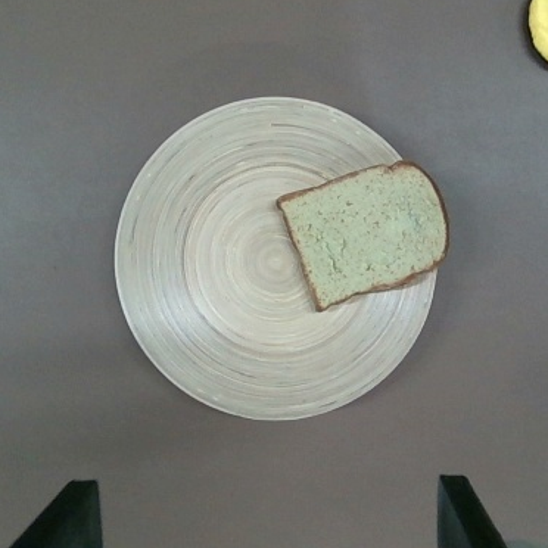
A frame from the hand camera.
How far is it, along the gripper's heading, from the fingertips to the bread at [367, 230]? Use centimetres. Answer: About 36.2 cm.
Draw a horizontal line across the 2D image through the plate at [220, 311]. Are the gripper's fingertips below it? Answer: Yes.
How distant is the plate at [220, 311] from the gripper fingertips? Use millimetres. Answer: That's about 406 mm.
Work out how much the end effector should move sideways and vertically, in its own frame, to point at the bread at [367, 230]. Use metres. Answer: Move the gripper 0.064 m to the right and 0.069 m up.
